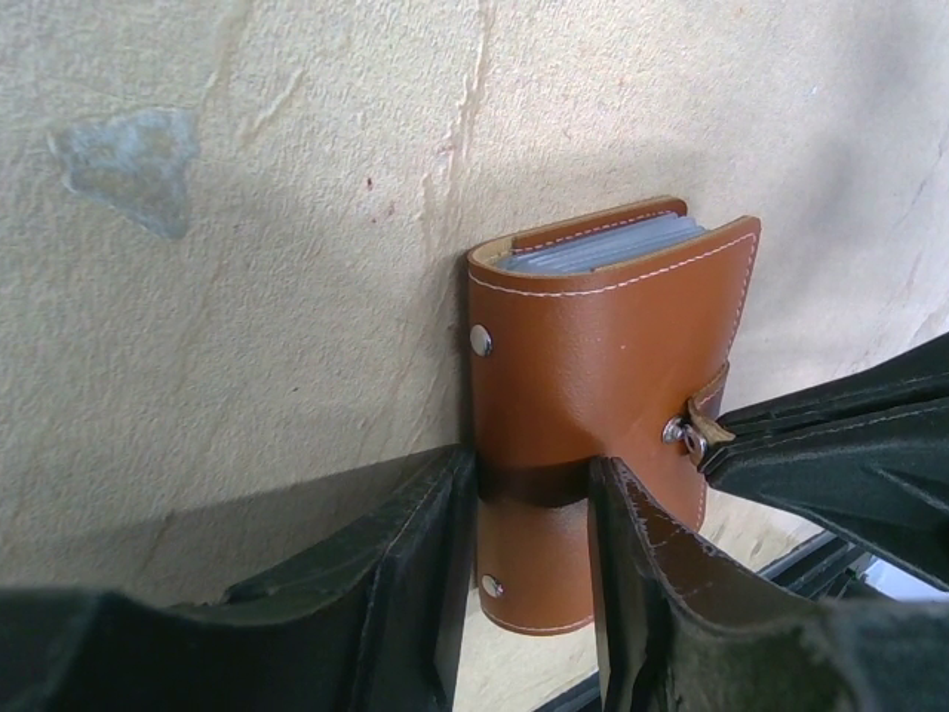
1. The card holder located at x=601, y=340 closer than 0.7 inches to the fingertips? Return a boolean.
False
